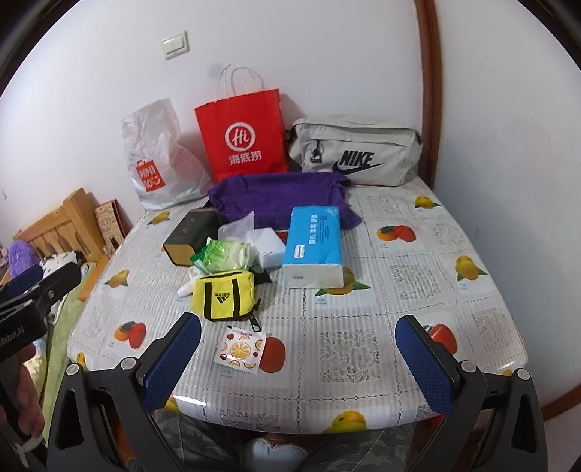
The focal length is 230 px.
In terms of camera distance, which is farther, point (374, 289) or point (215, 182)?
point (215, 182)

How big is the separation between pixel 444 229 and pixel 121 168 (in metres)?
1.101

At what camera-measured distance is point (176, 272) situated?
0.429 meters

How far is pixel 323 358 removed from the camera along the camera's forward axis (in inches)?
10.36

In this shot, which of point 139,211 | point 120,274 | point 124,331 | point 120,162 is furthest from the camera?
point 139,211

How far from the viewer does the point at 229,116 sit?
1.821 feet

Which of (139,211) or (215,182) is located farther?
(139,211)

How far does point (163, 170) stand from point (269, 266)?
42.7cm

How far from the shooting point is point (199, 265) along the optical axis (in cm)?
38.9

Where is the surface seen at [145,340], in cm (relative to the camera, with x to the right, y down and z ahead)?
(-24.7, 17.2, 30.4)

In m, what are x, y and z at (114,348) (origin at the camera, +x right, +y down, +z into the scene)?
(-0.320, 0.195, 0.287)

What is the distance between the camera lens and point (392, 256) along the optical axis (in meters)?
0.386

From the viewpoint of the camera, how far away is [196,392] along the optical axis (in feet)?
0.777

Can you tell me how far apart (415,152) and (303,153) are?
32.6 centimetres

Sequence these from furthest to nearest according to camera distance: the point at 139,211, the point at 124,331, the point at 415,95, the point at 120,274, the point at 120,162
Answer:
the point at 139,211, the point at 120,162, the point at 415,95, the point at 120,274, the point at 124,331

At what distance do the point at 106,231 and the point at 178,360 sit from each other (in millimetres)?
1126

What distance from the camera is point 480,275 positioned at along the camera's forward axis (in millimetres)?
312

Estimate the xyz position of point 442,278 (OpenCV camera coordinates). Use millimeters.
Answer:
(260, 69, 327)

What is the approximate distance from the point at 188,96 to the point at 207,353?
0.734m

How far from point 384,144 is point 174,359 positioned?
629 millimetres

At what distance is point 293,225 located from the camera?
1.316ft

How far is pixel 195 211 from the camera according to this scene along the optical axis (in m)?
0.480
